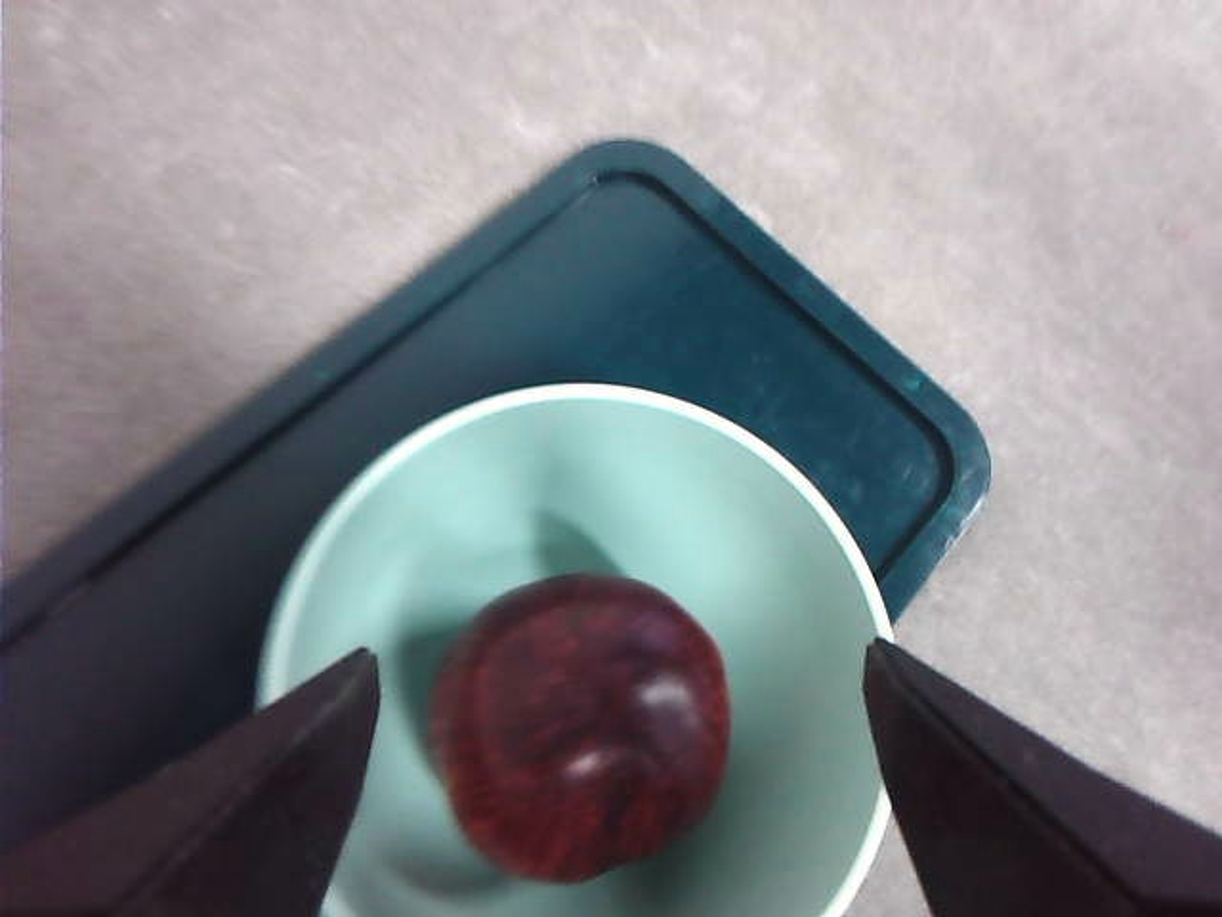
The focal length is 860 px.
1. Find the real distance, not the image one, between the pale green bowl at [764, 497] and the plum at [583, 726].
67 millimeters
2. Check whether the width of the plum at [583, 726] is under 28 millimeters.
No
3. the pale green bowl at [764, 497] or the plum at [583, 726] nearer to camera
The plum
